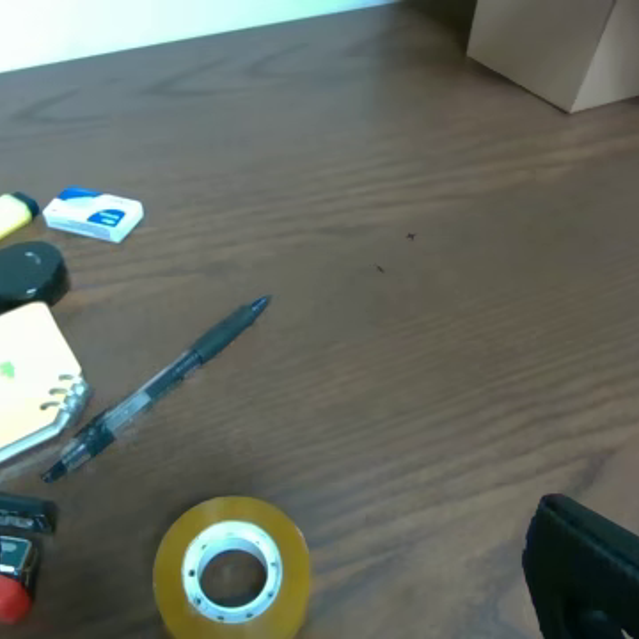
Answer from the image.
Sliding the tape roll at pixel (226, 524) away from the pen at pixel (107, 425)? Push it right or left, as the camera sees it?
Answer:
right
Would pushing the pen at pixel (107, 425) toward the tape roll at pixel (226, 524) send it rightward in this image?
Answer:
yes
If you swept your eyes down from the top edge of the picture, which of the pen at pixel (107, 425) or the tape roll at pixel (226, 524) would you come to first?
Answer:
the pen
